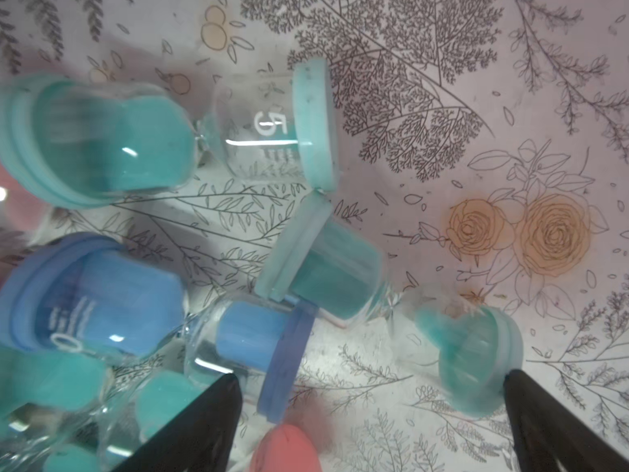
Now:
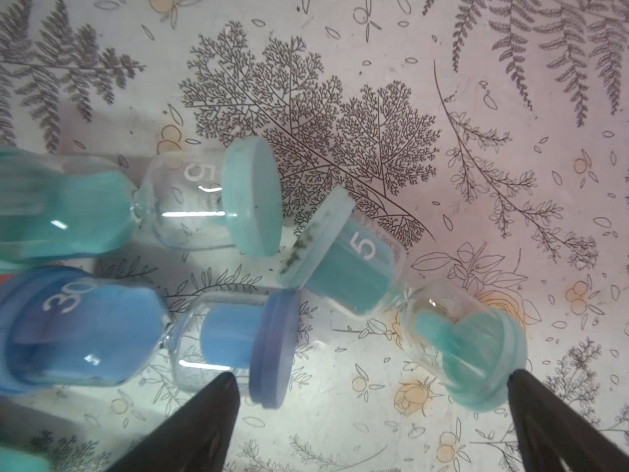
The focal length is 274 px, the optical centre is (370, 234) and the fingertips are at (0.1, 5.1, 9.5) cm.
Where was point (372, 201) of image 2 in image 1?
[427, 91]
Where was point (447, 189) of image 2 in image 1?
[509, 77]
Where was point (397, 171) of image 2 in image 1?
[454, 57]
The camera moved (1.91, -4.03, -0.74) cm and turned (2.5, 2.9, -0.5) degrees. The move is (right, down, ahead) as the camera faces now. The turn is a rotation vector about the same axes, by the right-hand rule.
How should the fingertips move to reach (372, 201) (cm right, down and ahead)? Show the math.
Same point in image 1: (427, 91)
Lens distortion: small
With the camera's turn undone = (427, 91) rotated by (-2.5, -2.9, 0.5) degrees = (413, 108)
Shift in y = 108 − 201 = -93 px
Pixels from centre = 108 − 234 = -126 px
Depth = (focal length × move down − pixels from centre × move ahead) ÷ shift = (274 × (-4.03) − (-126) × (-0.74)) ÷ (-93) = (-1104.22 − 93.24) ÷ (-93) = -1197.46 ÷ (-93) = 12.9 cm
Right of the camera = (x − centre x) × depth ÷ focal length = (372 − 370) × 12.9 ÷ 274 = 0.1 cm
Down from the camera = (y − centre y) × depth ÷ focal length = (201 − 234) × 12.9 ÷ 274 = -1.6 cm
Offset = (right, down, depth) − fingertips = (0.1, -1.6, 12.9) − (0.1, 5.1, 9.5) = (0.0, -6.7, 3.4) cm
If I closed now, would that point be between the fingertips? no
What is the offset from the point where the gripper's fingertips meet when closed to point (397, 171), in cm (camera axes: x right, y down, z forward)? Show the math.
Same point in image 1: (454, 57)
Lens distortion: small
With the camera's turn undone = (454, 57) rotated by (-2.5, -2.9, 0.5) degrees = (438, 76)
Shift in y = 76 − 171 = -95 px
Pixels from centre = 76 − 234 = -158 px
Depth = (focal length × move down − pixels from centre × move ahead) ÷ shift = (274 × (-4.03) − (-158) × (-0.74)) ÷ (-95) = (-1104.22 − 116.92) ÷ (-95) = -1221.14 ÷ (-95) = 12.9 cm
Right of the camera ≈ 1.2 cm
Down from the camera ≈ -2.7 cm
Offset = (right, down, depth) − fingertips = (1.2, -2.7, 12.9) − (0.1, 5.1, 9.5) = (1.1, -7.8, 3.4) cm
If I closed now, would that point be between the fingertips? no
